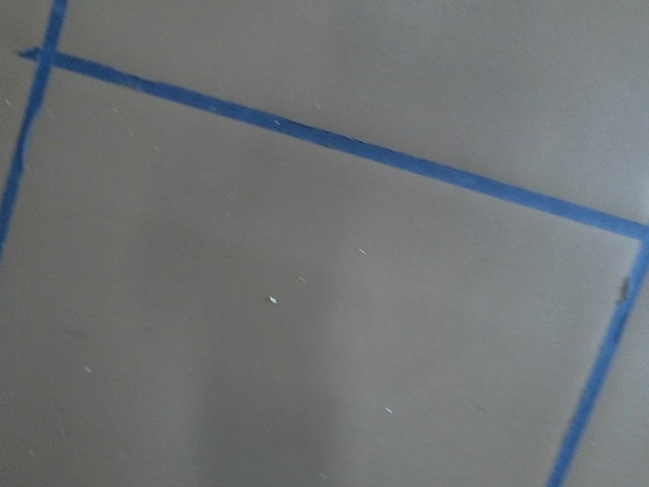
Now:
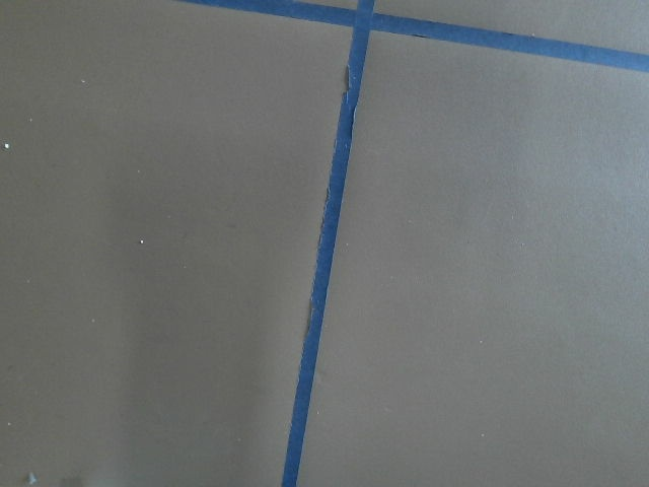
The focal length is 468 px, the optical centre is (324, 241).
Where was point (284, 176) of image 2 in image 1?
out of view
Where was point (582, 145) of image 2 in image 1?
out of view
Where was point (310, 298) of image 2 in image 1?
out of view
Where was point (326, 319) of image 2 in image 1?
out of view
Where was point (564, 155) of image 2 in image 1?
out of view
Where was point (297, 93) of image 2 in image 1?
out of view
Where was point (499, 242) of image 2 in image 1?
out of view
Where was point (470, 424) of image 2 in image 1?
out of view
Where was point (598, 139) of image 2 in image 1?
out of view
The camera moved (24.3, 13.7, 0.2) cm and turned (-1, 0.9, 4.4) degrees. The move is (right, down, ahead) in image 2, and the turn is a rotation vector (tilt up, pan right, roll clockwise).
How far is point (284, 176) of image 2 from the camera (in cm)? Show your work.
Match in image 1: out of view, so can't triangulate
Depth by eye ≈ 29.6 cm
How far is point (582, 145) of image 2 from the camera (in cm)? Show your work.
Match in image 1: out of view, so can't triangulate
Depth by eye ≈ 29.1 cm
